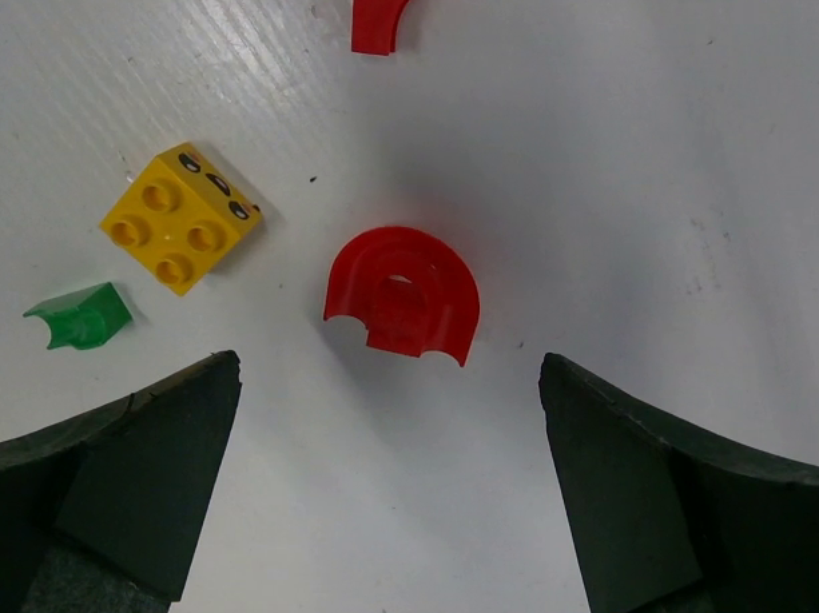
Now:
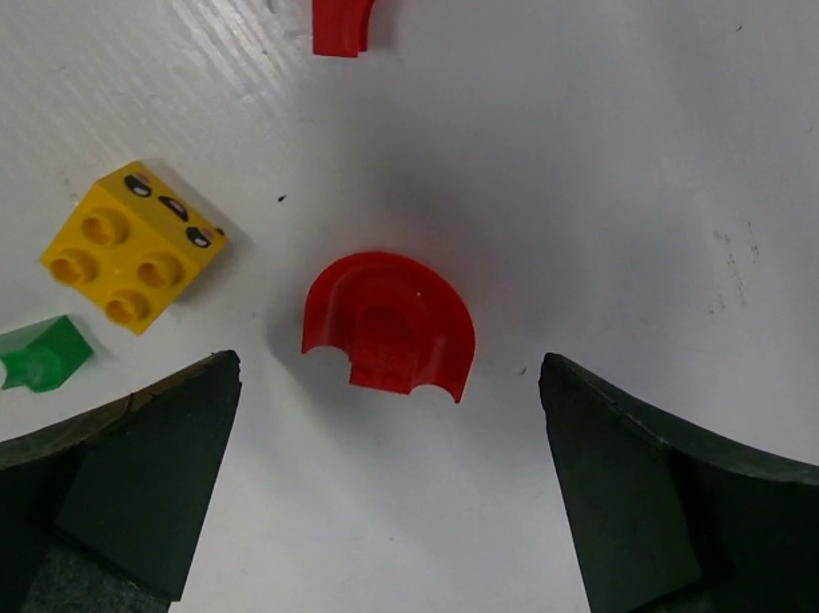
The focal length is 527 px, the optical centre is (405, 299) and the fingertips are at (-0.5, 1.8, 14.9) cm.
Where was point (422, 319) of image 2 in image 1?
[433, 289]
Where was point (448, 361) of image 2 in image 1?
[454, 328]
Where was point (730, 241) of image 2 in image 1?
[704, 228]
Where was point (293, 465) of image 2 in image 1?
[309, 431]
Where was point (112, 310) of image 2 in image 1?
[161, 271]
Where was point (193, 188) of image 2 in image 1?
[235, 169]
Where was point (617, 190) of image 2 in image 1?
[605, 180]
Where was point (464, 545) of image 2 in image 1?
[461, 516]
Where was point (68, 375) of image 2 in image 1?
[111, 335]
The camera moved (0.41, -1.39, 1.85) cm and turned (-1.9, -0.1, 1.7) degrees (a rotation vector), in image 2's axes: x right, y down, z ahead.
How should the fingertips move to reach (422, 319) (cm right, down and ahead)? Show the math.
Same point in image 1: (433, 289)
Lens distortion: small
Without the rotation = (433, 289) rotated by (1.9, 0.1, -1.7) degrees = (433, 271)
Shift in y = 271 − 319 = -48 px
Pixels from centre = 271 − 299 = -28 px
Depth = (focal length × move down − pixels from centre × move ahead) / shift = (527 × (-1.39) − (-28) × 1.85) / (-48) = (-732.53 − (-51.8)) / (-48) = -680.73 / (-48) = 14.2 cm
Right of the camera = (x − centre x) × depth / focal length = (422 − 405) × 14.2 / 527 = 0.5 cm
Down from the camera = (y − centre y) × depth / focal length = (319 − 299) × 14.2 / 527 = 0.5 cm
From the fingertips = (right, down, depth) − fingertips = (0.5, 0.5, 14.2) − (-0.5, 1.8, 14.9) = (1.0, -1.3, -0.7) cm
Between the fingers? maybe
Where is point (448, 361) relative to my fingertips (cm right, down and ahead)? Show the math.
Same point in image 1: (454, 328)
Lens distortion: small
Without the rotation = (454, 328) rotated by (1.9, 0.1, -1.7) degrees = (455, 309)
Shift in y = 309 − 361 = -52 px
Pixels from centre = 309 − 299 = 10 px
Depth = (focal length × move down − pixels from centre × move ahead) / shift = (527 × (-1.39) − 10 × 1.85) / (-52) = (-732.53 − 18.5) / (-52) = -751.03 / (-52) = 14.4 cm
Right of the camera = (x − centre x) × depth / focal length = (448 − 405) × 14.4 / 527 = 1.2 cm
Down from the camera = (y − centre y) × depth / focal length = (361 − 299) × 14.4 / 527 = 1.7 cm
From the fingertips = (right, down, depth) − fingertips = (1.2, 1.7, 14.4) − (-0.5, 1.8, 14.9) = (1.7, -0.1, -0.5) cm
Between the fingers? yes
